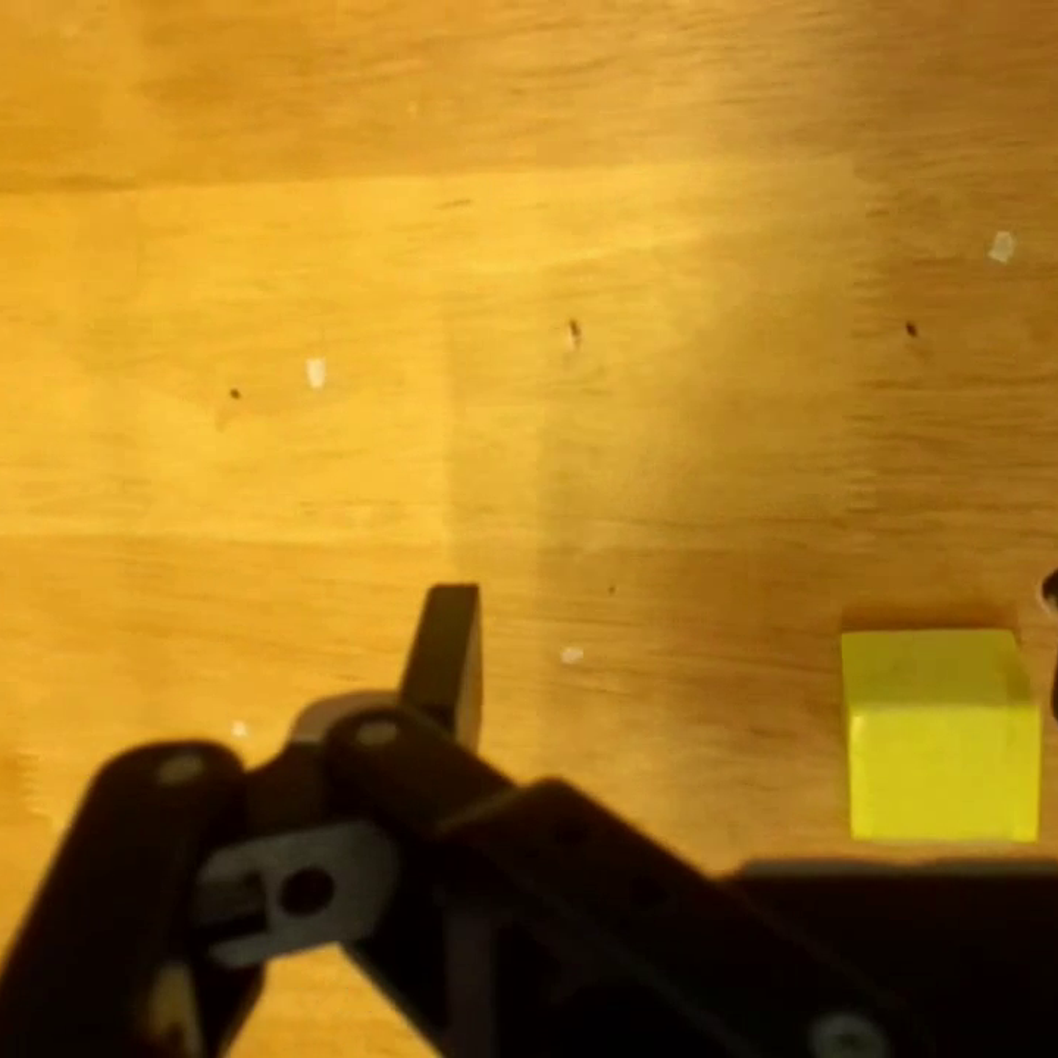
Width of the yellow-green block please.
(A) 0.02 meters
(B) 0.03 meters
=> B
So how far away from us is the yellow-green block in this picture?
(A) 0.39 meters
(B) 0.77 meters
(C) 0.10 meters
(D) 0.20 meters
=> D
